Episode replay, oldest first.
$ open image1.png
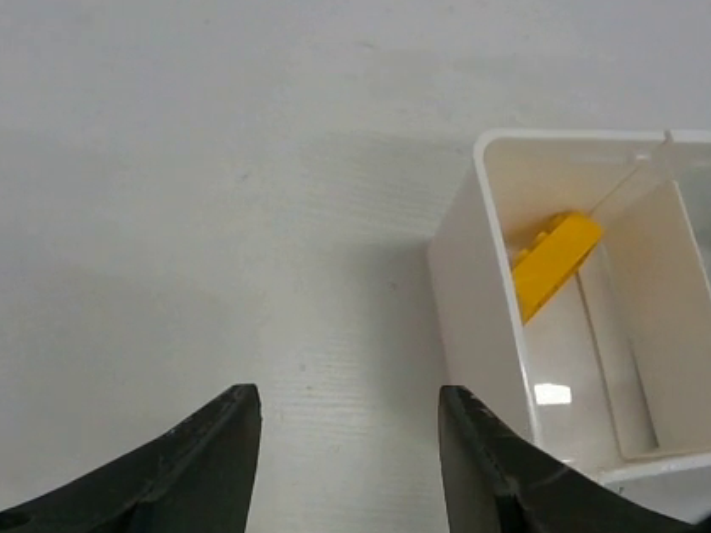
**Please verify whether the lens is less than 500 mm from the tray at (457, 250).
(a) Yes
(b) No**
(a)

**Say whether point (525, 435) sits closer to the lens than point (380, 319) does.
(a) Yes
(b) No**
(a)

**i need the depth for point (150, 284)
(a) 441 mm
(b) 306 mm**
(b)

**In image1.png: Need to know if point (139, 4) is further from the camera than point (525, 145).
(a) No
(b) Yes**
(b)

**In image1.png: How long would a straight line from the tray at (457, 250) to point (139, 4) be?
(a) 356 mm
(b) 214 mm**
(b)

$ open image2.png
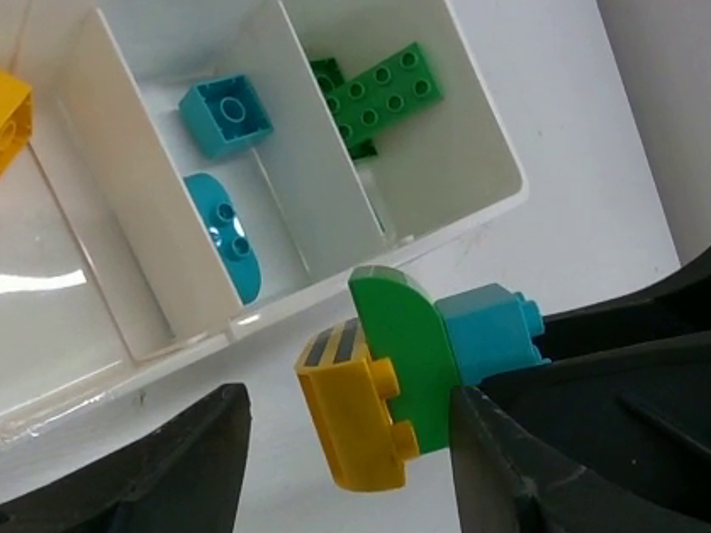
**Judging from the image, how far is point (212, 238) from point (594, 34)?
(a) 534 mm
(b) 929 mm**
(a)

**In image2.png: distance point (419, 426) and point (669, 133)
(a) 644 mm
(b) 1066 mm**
(a)

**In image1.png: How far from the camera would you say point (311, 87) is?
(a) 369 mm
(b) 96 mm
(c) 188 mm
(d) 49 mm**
(a)

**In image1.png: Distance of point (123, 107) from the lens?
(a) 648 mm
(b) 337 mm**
(b)

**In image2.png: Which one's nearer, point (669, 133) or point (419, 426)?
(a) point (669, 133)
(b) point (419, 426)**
(b)

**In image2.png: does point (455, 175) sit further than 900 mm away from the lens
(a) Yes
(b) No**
(b)

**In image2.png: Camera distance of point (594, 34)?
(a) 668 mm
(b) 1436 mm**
(a)

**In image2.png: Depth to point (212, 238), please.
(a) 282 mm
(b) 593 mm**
(a)

